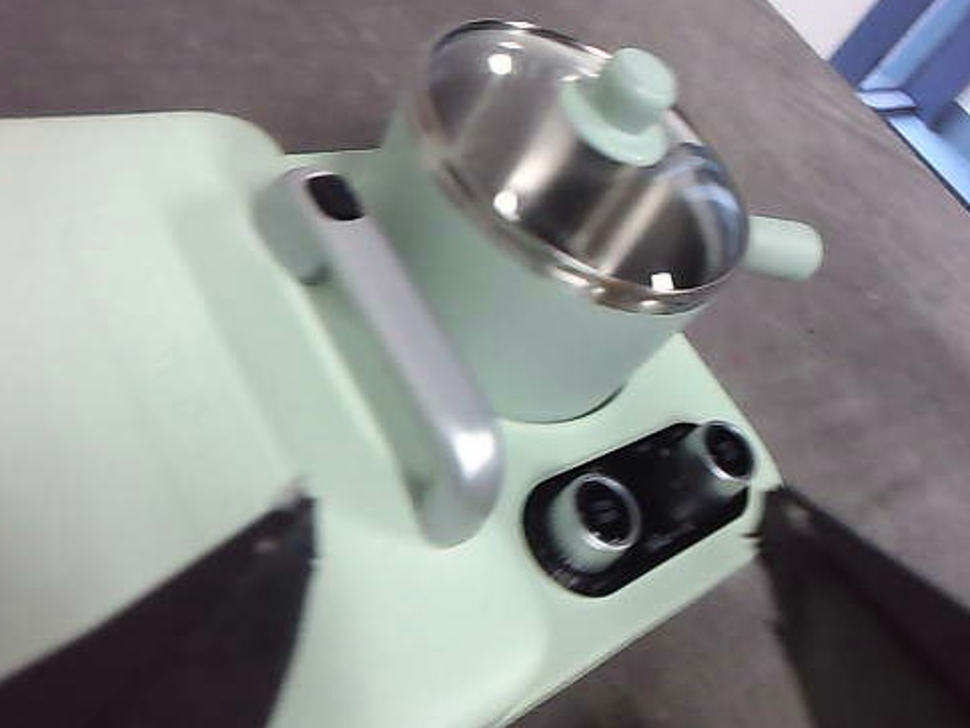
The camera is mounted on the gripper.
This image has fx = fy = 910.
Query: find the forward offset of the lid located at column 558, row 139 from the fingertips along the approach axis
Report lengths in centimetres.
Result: Roughly 25.3 centimetres ahead of the tips.
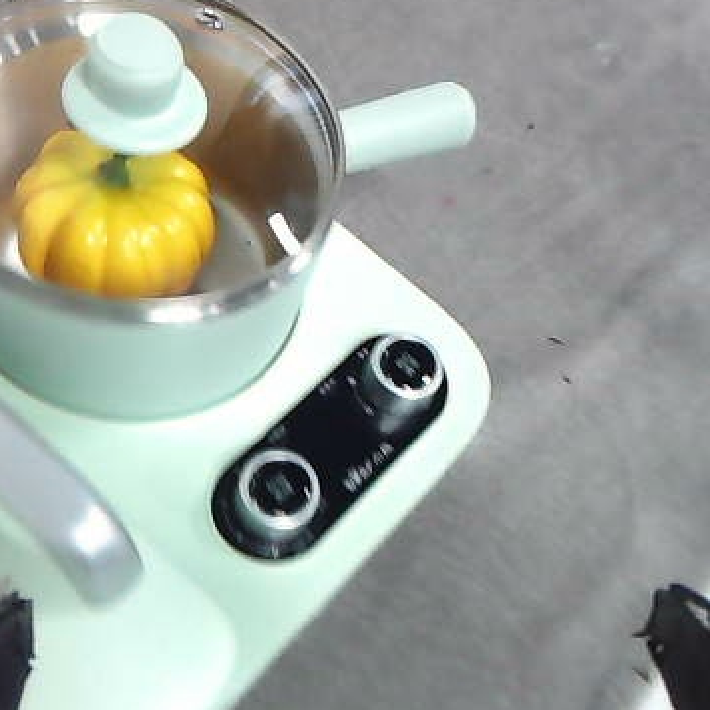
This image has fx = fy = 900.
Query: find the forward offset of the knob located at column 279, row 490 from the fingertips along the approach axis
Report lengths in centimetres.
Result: Roughly 21.9 centimetres ahead of the tips.
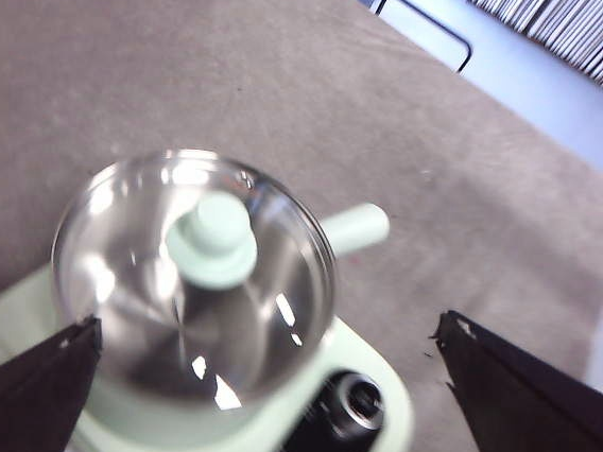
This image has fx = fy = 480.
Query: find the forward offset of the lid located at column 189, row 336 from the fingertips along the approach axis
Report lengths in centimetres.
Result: Roughly 10.3 centimetres ahead of the tips.
